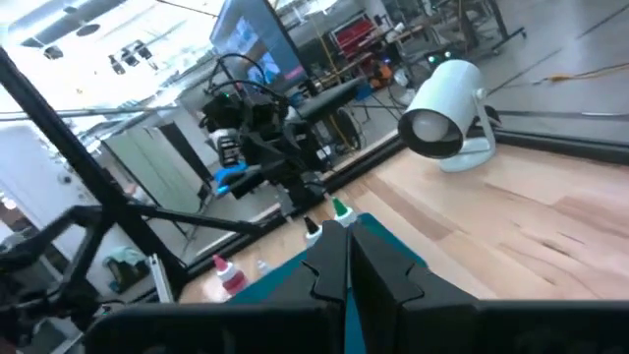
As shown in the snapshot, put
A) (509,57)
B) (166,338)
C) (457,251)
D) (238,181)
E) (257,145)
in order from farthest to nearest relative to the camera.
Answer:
(509,57), (238,181), (257,145), (457,251), (166,338)

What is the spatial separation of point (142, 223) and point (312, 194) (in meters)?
0.398

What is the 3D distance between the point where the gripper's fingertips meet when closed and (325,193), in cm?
68.2

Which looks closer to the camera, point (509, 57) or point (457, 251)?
point (457, 251)

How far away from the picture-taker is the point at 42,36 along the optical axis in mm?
3647

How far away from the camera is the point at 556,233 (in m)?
0.343

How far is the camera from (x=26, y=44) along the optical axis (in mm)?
3636

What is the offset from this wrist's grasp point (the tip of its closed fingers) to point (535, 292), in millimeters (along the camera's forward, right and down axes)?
(191, 198, 90)

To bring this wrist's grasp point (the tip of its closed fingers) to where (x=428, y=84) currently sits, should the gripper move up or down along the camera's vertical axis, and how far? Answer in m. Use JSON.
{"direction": "up", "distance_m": 0.181}

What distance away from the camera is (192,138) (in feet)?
14.633

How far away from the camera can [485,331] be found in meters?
0.036

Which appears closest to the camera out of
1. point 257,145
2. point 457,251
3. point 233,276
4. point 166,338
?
point 166,338

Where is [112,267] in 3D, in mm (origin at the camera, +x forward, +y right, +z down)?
(3804, -2437, 1075)

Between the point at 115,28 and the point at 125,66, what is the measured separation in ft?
1.445

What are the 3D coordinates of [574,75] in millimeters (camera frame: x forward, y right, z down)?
(2638, 2168, -863)

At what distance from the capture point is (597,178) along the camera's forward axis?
1.245 ft

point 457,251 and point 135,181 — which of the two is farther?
point 135,181

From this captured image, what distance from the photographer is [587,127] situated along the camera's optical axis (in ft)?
6.531

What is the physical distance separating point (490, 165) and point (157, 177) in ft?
14.693

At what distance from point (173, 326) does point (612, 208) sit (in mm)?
443

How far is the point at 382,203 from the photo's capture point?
0.615 meters

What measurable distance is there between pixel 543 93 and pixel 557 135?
2814 millimetres

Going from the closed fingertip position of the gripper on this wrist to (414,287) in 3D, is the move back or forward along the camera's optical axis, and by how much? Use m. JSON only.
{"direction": "back", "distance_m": 0.047}

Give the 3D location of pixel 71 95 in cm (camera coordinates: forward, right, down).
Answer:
(387.0, -299.0, -101.3)

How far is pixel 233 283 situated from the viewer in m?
0.479

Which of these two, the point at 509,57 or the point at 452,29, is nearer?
the point at 509,57

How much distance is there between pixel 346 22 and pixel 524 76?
87.11 inches
